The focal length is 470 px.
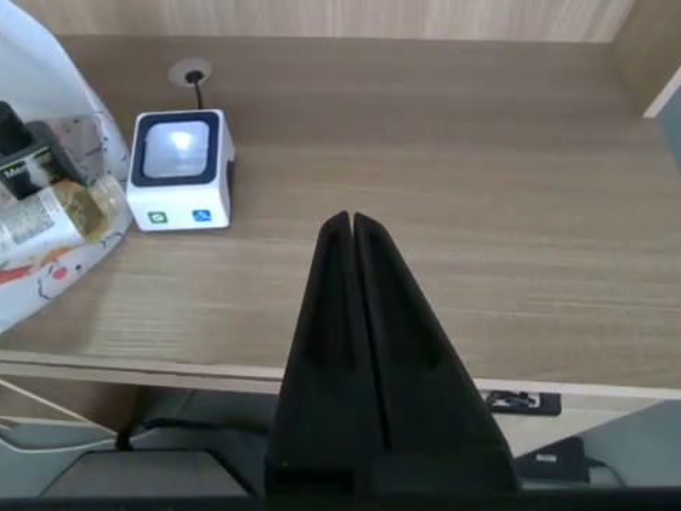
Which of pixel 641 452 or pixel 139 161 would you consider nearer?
pixel 139 161

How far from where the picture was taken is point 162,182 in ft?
1.433

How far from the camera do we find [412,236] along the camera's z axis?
0.479m

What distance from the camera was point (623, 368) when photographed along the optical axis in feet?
1.388

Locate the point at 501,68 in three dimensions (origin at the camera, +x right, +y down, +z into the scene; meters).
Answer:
(0.212, -0.247, 0.622)

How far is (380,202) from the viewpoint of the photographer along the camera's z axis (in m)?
0.499

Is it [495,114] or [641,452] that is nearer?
[495,114]

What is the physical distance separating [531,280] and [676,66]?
33.0cm

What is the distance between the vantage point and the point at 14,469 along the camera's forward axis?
98.0cm

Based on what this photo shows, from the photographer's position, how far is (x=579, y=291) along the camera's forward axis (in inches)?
18.08

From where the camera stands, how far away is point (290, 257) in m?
0.460

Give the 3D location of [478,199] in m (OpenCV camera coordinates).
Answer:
(0.148, -0.061, 0.507)

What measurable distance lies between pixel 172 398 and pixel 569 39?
1052mm

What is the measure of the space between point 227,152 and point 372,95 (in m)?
0.209

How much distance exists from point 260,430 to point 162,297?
0.716m

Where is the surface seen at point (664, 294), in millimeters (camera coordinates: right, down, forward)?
(313, 38, 465)

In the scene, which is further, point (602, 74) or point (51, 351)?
point (602, 74)

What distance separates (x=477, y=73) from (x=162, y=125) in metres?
0.407

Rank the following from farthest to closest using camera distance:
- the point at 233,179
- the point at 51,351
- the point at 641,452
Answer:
the point at 641,452 → the point at 233,179 → the point at 51,351

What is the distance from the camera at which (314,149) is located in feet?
1.754

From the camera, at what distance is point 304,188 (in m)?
0.506

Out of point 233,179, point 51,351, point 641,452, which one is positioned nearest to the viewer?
point 51,351

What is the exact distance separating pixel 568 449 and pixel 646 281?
0.808 metres
